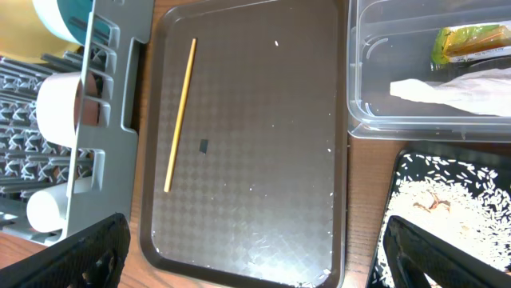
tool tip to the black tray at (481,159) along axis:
6.4 in
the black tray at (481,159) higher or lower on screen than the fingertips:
higher
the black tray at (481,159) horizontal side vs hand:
right
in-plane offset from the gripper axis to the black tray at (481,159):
right: 9.2 in, then down: 2.1 in
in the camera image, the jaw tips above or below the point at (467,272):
above
